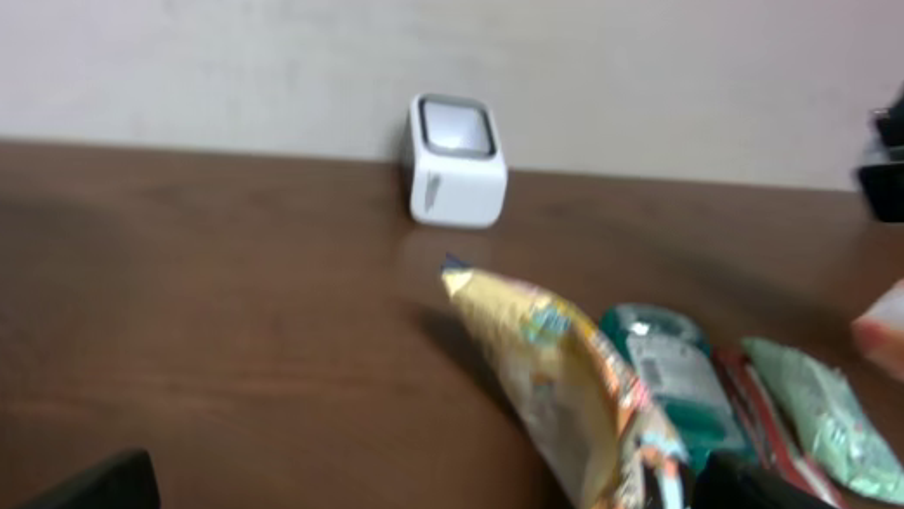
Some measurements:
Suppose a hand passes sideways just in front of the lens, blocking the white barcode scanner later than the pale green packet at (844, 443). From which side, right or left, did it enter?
right
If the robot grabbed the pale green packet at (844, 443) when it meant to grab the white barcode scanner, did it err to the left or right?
right
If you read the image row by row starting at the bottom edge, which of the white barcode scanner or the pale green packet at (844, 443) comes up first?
the pale green packet
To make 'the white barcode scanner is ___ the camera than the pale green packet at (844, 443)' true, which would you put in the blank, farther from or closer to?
farther from
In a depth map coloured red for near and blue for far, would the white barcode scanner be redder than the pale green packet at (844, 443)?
no
